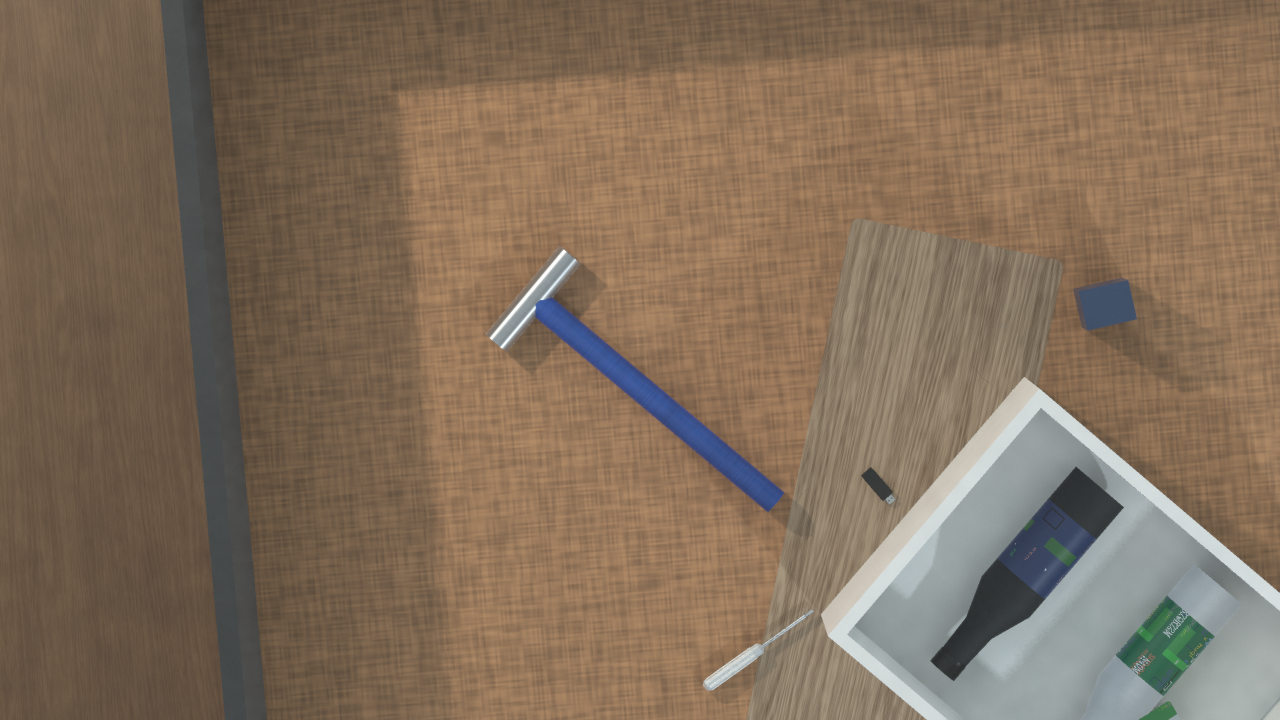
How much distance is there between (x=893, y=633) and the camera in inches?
169.64

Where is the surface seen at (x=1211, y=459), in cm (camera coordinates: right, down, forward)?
(54.8, 9.5, 430.1)

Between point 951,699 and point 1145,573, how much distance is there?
0.222m

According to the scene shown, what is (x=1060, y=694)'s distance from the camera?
14.147 feet

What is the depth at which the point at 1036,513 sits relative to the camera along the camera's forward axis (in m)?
4.268

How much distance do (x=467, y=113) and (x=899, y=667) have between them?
0.670 metres

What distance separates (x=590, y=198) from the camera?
4.288 m

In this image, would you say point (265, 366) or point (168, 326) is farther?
point (168, 326)

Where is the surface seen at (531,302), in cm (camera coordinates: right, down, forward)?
(-10.3, -5.5, 426.7)

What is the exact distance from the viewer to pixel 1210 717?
431.3 centimetres

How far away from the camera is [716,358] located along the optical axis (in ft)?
14.097

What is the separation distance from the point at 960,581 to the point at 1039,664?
0.111m

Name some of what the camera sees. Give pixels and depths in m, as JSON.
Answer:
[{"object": "plug", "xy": [878, 485], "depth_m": 4.298}, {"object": "hammer", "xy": [623, 373], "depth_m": 4.272}]

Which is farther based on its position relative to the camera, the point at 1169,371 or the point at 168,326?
the point at 168,326

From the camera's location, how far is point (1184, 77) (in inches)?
168.47

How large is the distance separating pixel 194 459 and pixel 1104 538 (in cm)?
128.8

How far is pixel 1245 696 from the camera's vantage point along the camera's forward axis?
14.146ft
